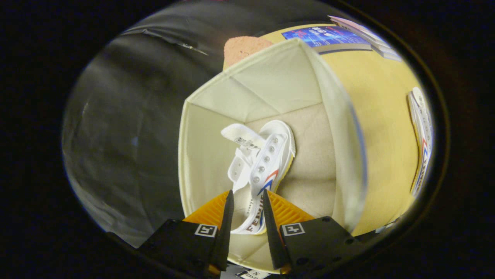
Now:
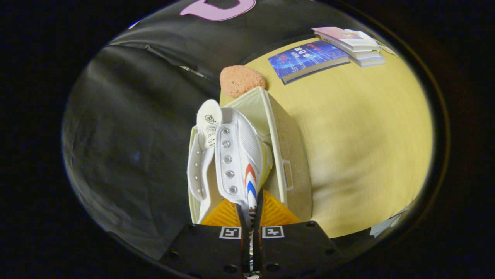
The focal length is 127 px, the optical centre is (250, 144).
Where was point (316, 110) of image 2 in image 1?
[345, 90]
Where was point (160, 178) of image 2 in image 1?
[150, 167]
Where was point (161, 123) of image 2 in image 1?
[151, 102]
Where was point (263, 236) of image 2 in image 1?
on the gripper
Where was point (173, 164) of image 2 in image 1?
[165, 149]
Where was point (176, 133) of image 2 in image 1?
[169, 113]
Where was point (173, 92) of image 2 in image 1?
[168, 68]
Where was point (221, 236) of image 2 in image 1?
on the gripper
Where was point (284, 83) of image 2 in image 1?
hidden
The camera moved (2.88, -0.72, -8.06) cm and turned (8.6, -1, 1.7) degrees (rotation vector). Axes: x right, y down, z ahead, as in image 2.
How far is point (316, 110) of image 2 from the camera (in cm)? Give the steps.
In image 1: (345, 90)
Lens distortion: too large to triangulate
Depth by eye ~ 27.5 cm
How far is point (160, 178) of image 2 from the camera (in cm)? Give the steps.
In image 1: (150, 167)
Lens distortion: too large to triangulate
Depth by eye ~ 38.6 cm
